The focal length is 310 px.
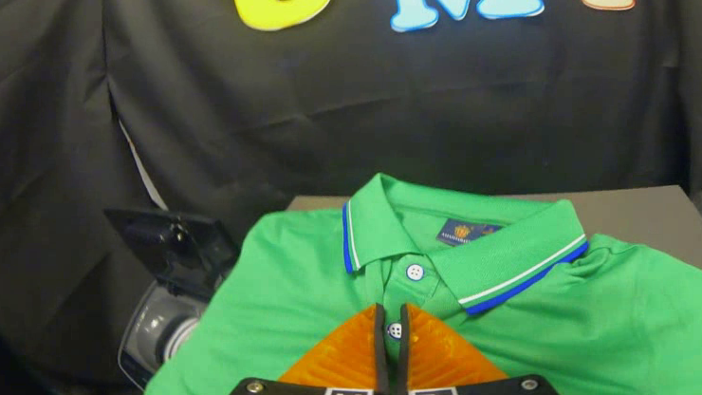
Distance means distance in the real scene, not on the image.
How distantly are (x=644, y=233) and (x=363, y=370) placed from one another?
23.9 centimetres

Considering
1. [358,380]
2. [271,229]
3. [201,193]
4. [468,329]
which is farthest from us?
[201,193]

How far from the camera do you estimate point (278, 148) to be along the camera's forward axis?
0.85 m

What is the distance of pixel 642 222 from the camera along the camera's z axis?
0.559 ft

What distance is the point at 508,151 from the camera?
70.4 centimetres

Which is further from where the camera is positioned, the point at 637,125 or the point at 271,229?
the point at 637,125

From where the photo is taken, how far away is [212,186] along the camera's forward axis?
3.027ft

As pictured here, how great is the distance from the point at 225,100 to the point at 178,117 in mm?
169

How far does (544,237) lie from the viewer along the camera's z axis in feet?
0.52

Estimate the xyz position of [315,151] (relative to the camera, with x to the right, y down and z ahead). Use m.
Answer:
(-0.100, -0.143, 0.846)

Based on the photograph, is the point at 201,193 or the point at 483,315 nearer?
the point at 483,315

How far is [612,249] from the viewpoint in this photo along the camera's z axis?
0.463 feet

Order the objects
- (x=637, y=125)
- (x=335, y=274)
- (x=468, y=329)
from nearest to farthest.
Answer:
(x=468, y=329) → (x=335, y=274) → (x=637, y=125)

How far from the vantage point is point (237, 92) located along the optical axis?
2.546ft

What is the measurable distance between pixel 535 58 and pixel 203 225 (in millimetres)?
728

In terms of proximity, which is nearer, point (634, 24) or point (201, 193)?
point (634, 24)

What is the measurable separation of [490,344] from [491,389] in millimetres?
75

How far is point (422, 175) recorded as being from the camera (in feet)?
2.71

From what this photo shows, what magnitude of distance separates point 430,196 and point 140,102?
943mm

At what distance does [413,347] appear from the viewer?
4.15 inches

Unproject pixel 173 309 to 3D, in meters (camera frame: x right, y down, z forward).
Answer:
(-0.392, 0.276, 0.550)

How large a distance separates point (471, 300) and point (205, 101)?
0.89 m

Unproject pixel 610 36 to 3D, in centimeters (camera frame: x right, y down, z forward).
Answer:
(56.8, -41.4, 41.8)
